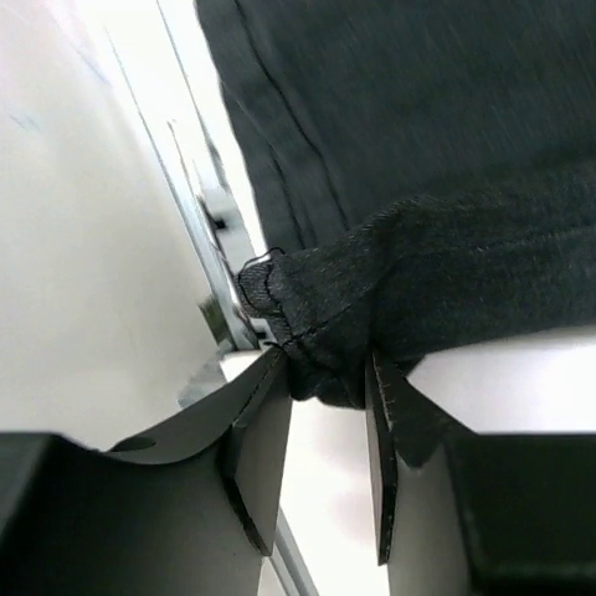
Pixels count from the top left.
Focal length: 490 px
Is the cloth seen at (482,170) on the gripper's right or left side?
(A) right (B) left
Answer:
A
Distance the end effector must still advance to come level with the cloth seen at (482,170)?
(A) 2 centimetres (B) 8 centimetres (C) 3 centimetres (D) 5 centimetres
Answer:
D
